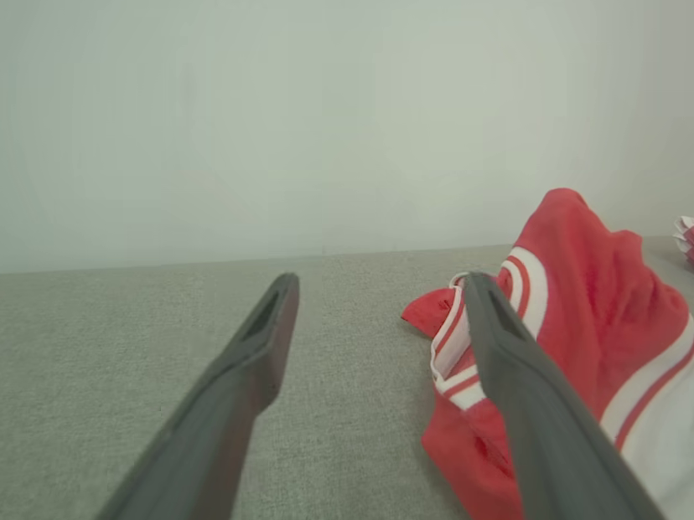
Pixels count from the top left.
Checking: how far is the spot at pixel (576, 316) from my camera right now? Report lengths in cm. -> 16.7 cm.
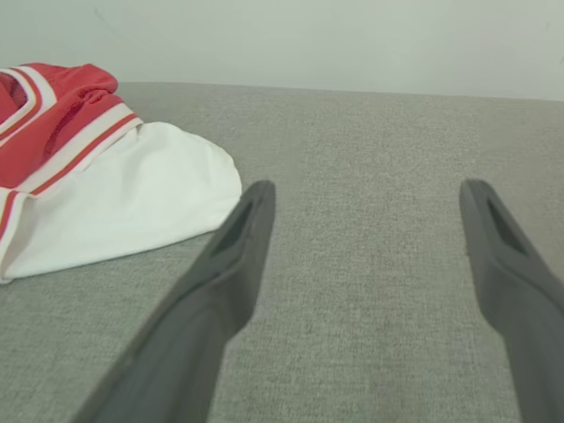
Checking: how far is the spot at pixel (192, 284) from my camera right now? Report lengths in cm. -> 8.3 cm.
